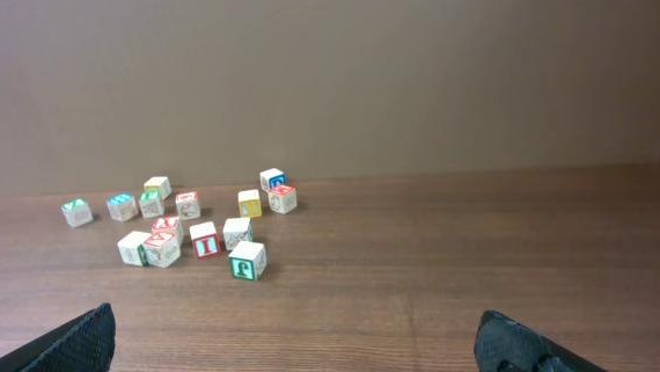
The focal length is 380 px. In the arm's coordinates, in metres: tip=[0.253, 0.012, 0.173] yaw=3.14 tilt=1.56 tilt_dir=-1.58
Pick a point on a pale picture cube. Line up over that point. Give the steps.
Pale picture cube: at (248, 260)
Spot straight below the gripper: below the picture
Gap right in the picture ≈ -0.064 m
Gap up in the picture ≈ 0.258 m
Picture right, in the arm's axes = (cos(yaw), sin(yaw)) = (cos(3.14), sin(3.14)) = (-1.000, 0.002)
Picture up, in the arm's axes = (-sin(yaw), cos(yaw)) = (-0.002, -1.000)
Move = gap right × picture right + gap up × picture up = -0.064 × (-1.000, 0.002) + 0.258 × (-0.002, -1.000) = (0.063, -0.258) m
New position = tip + move = (0.253, 0.012) + (0.063, -0.258) = (0.316, -0.246) m
Length of the move = √(0.063² + (-0.258)²) = 0.266 m
Already lined up (within 0.02 m)? 0.266 ≥ 0.02, so no
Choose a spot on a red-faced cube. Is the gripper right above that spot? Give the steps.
Red-faced cube: at (161, 245)
Spot straight below the gripper: below the picture
Gap right in the picture ≈ -0.172 m
Gap up in the picture ≈ 0.300 m
Picture right, in the arm's axes = (cos(yaw), sin(yaw)) = (cos(3.14), sin(3.14)) = (-1.000, 0.002)
Picture up, in the arm's axes = (-sin(yaw), cos(yaw)) = (-0.002, -1.000)
Move = gap right × picture right + gap up × picture up = -0.172 × (-1.000, 0.002) + 0.300 × (-0.002, -1.000) = (0.171, -0.300) m
New position = tip + move = (0.253, 0.012) + (0.171, -0.300) = (0.424, -0.288) m
Length of the move = √(0.171² + (-0.300)²) = 0.345 m
Lined up (within 0.02 m)? 0.345 ≥ 0.02, so no
